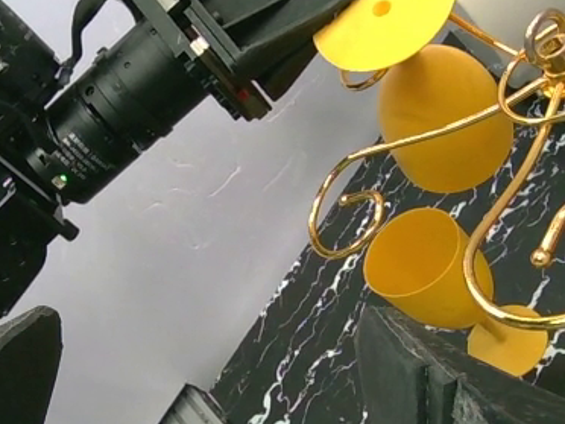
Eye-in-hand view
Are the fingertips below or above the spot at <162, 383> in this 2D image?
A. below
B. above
B.
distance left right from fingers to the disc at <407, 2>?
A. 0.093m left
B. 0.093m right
B.
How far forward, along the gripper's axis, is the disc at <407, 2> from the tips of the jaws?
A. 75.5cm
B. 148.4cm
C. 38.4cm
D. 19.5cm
D.
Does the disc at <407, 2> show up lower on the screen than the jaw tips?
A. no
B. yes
A.
